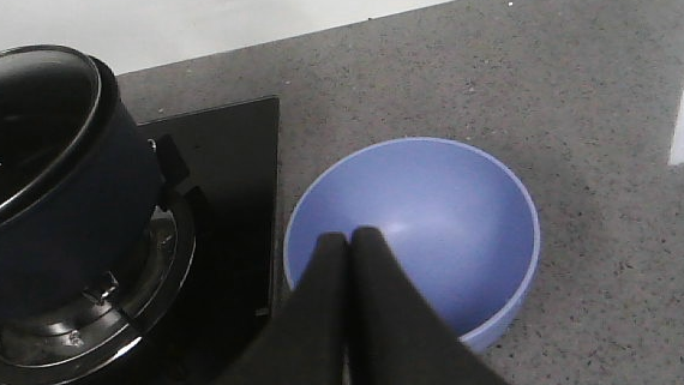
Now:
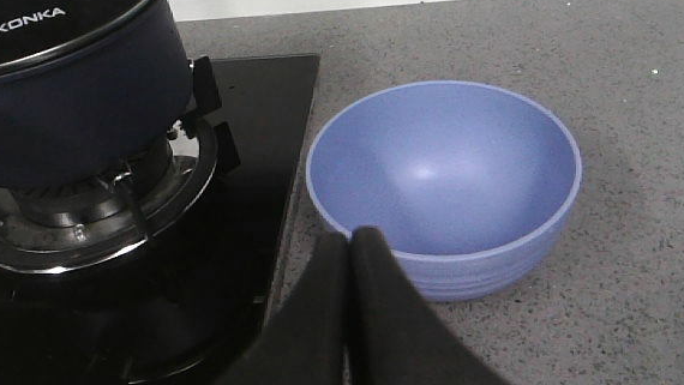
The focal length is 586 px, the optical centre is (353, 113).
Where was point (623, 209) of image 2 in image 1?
[583, 232]
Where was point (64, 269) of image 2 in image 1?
[69, 380]
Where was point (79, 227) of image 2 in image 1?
[75, 333]
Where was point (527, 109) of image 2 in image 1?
[484, 161]
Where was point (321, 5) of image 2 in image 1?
[270, 35]
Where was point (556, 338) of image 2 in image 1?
[537, 380]
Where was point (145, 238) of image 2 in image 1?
[141, 335]
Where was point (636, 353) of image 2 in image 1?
[609, 384]
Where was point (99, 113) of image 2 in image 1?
[73, 240]
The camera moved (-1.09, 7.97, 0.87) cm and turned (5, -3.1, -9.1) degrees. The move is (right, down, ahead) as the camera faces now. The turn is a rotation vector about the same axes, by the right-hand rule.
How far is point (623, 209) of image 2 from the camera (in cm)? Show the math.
Same point in image 1: (583, 232)
Lens distortion: small
Corrected for the turn = (583, 232) rotated by (-5, 3.1, 9.1) degrees = (599, 329)
Parallax in y = 329 - 209 = 120 px
Pixels from centre = 329 - 113 = 216 px
Depth = (focal length * move down - pixels from centre * move ahead) / parallax = (586 * 7.97 - 216 * 0.87) / 120 = (4670.42 - 187.92) / 120 = 4482.5 / 120 = 37.4 cm
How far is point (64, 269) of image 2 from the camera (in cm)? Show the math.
Same point in image 1: (69, 380)
Lens distortion: small
Corrected for the turn = (69, 380) rotated by (-5, 3.1, 9.1) degrees = (54, 388)
Parallax in y = 388 - 269 = 119 px
Pixels from centre = 388 - 113 = 275 px
Depth = (focal length * move down - pixels from centre * move ahead) / parallax = (586 * 7.97 - 275 * 0.87) / 119 = (4670.42 - 239.25) / 119 = 4431.17 / 119 = 37.2 cm
